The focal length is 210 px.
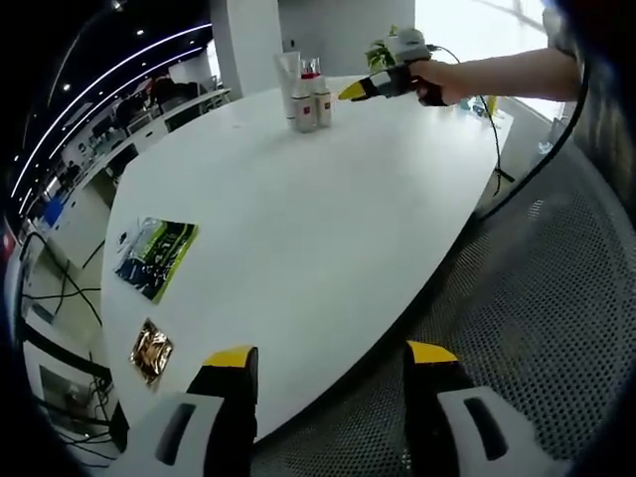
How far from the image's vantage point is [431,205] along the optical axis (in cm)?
23.7

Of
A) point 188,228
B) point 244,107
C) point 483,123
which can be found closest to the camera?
point 188,228

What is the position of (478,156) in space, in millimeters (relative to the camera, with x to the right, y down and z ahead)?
(322, -203, 328)

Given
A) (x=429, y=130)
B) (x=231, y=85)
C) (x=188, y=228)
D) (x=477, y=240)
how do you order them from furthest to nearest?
(x=231, y=85), (x=429, y=130), (x=188, y=228), (x=477, y=240)

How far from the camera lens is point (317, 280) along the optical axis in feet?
0.614

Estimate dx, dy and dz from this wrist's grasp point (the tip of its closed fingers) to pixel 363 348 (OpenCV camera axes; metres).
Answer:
(0.030, 0.024, 0.024)

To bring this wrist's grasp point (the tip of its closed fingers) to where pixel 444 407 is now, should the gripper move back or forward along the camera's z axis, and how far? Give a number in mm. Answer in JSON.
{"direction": "back", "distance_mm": 77}

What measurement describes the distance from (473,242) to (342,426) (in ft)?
0.755

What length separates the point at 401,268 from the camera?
188 mm

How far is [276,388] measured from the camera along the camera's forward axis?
0.435 feet

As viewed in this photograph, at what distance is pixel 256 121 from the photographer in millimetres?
481

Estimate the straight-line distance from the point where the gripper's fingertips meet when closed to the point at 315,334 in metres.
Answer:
0.038

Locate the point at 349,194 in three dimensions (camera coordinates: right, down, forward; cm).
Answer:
(2.7, -7.1, 25.4)

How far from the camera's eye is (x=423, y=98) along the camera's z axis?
0.857ft

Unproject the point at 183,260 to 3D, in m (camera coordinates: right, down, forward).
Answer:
(-0.174, 0.011, 0.211)

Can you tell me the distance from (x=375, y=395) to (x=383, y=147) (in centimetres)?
36.1

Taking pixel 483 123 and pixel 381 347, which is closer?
pixel 381 347

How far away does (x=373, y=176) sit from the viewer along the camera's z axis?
0.907ft

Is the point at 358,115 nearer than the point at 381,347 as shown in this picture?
No

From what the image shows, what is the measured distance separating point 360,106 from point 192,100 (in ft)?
9.054

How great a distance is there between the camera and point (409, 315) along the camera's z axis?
0.165m

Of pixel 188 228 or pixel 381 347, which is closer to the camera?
pixel 381 347

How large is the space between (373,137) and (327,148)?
0.329 ft

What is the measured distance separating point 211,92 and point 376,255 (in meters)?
3.080

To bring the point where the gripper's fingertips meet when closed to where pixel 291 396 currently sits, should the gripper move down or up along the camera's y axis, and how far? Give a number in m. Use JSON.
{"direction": "down", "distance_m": 0.058}

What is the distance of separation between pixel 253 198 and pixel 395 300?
216 mm

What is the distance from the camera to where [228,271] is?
19.8 cm
